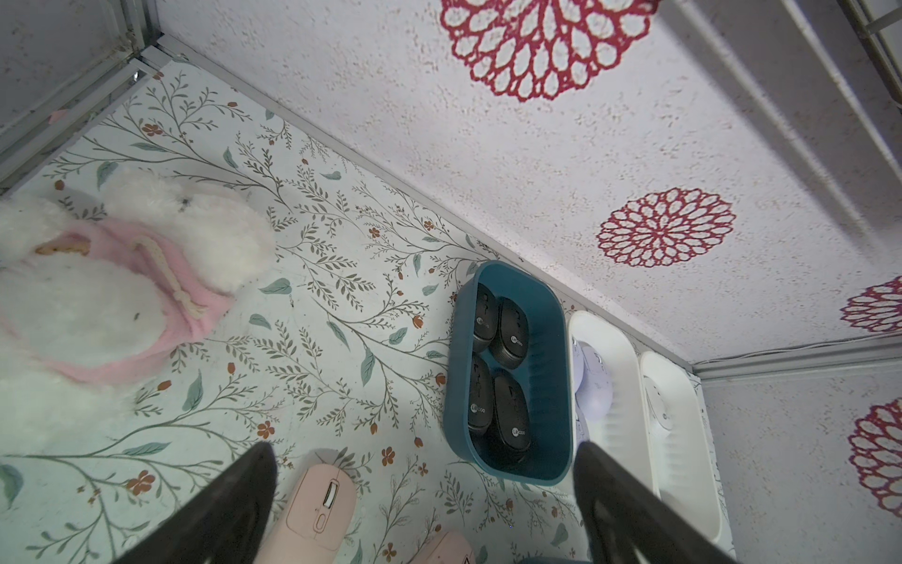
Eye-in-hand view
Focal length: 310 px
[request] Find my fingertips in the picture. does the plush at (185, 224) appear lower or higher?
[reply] higher
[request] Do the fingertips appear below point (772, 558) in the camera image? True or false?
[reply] false
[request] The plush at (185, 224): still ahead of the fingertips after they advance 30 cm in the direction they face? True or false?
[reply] false
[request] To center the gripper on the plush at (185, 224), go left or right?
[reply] left
